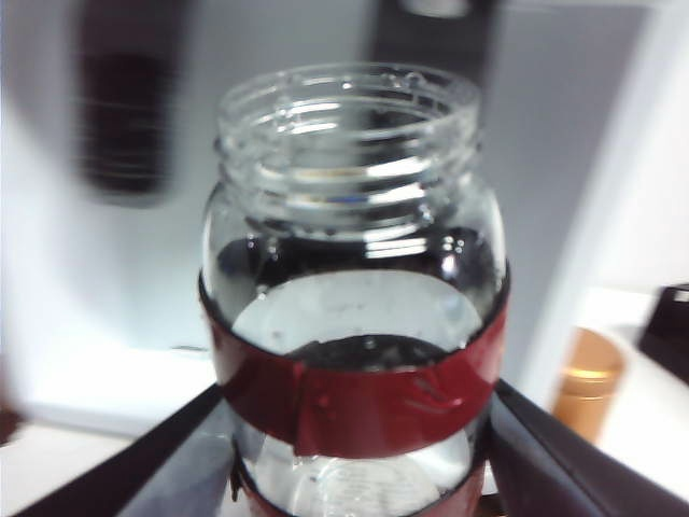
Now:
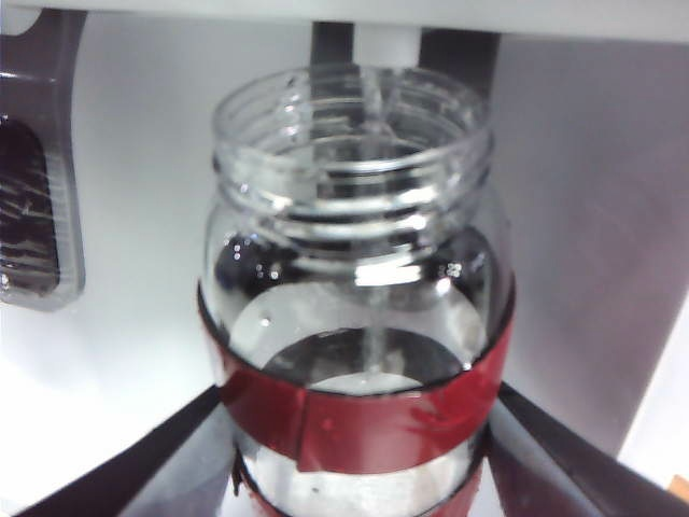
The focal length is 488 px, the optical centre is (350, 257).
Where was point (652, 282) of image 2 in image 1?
[578, 141]
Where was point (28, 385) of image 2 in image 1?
[76, 300]
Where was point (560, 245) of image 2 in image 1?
[524, 125]
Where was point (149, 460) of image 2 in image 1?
on the gripper
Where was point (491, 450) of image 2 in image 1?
on the gripper
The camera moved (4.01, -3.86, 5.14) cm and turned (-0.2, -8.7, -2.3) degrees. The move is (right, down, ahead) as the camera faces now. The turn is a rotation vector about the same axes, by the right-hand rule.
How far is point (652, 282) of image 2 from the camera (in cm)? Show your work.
Same point in image 1: (578, 141)
Lens distortion: small
Without the rotation = (578, 141) rotated by (0.2, 8.7, 2.3) degrees = (681, 140)
Parallax in y = 140 - 282 = -142 px
Pixels from centre = 140 - 257 = -117 px
Depth = (focal length * move down - pixels from centre * move ahead) / parallax = (488 * (-3.86) - (-117) * 5.14) / (-142) = (-1883.68 - (-601.38)) / (-142) = -1282.3 / (-142) = 9.0 cm
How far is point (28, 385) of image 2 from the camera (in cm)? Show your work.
Same point in image 1: (76, 300)
Lens distortion: small
Without the rotation = (76, 300) rotated by (0.2, 8.7, 2.3) degrees = (165, 287)
Parallax in x = 165 - 28 = 137 px
Pixels from centre = 165 - 350 = -185 px
Depth = (focal length * move right - pixels from centre * move ahead) / parallax = (488 * 4.01 - (-185) * 5.14) / 137 = (1956.88 - (-950.9)) / 137 = 2907.78 / 137 = 21.2 cm
